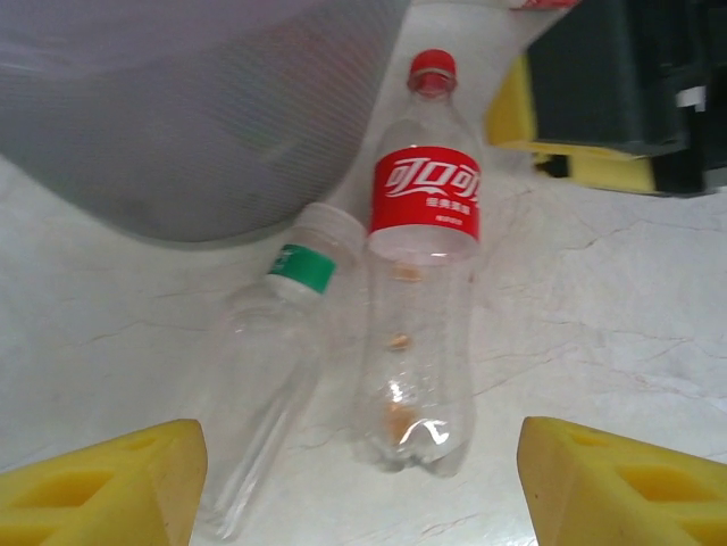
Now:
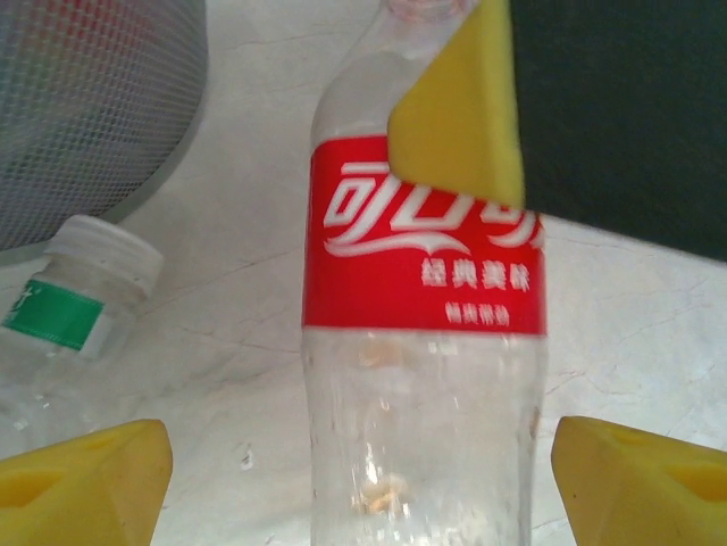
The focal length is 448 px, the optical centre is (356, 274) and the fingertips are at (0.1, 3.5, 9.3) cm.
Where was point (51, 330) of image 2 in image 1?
[307, 277]
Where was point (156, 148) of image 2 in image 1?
[339, 165]
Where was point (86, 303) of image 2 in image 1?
[326, 260]
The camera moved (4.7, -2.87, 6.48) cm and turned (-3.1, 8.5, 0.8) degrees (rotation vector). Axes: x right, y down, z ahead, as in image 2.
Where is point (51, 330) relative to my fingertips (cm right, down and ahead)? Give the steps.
In image 1: (307, 277)
Lens distortion: small
With the camera's turn undone = (307, 277) rotated by (3.1, -8.5, -0.8) degrees = (238, 254)
Parallax in x = 238 − 51 = 187 px
Pixels from centre = 238 − 356 = -118 px
Depth = (focal length × move right − pixels from centre × move ahead) ÷ parallax = (448 × 4.7 − (-118) × 6.48) ÷ 187 = (2105.6 − (-764.64)) ÷ 187 = 2870.24 ÷ 187 = 15.3 cm
Right of the camera ≈ -10.6 cm
Down from the camera ≈ 1.9 cm
Offset = (right, down, depth) − fingertips = (-10.6, 1.9, 15.3) − (0.1, 3.5, 9.3) = (-10.7, -1.6, 6.0) cm
Between the fingers? no
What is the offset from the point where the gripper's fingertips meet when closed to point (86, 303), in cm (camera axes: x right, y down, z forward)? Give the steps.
In image 1: (326, 260)
Lens distortion: small
With the camera's turn undone = (326, 260) rotated by (3.1, -8.5, -0.8) degrees = (257, 236)
Parallax in x = 257 − 86 = 171 px
Pixels from centre = 257 − 356 = -99 px
Depth = (focal length × move right − pixels from centre × move ahead) ÷ parallax = (448 × 4.7 − (-99) × 6.48) ÷ 171 = (2105.6 − (-641.52)) ÷ 171 = 2747.12 ÷ 171 = 16.1 cm
Right of the camera = (x − centre x) × depth ÷ focal length = (86 − 356) × 16.1 ÷ 448 = -9.7 cm
Down from the camera = (y − centre y) × depth ÷ focal length = (303 − 274) × 16.1 ÷ 448 = 1.0 cm
Offset = (right, down, depth) − fingertips = (-9.7, 1.0, 16.1) − (0.1, 3.5, 9.3) = (-9.8, -2.5, 6.8) cm
Between the fingers? no
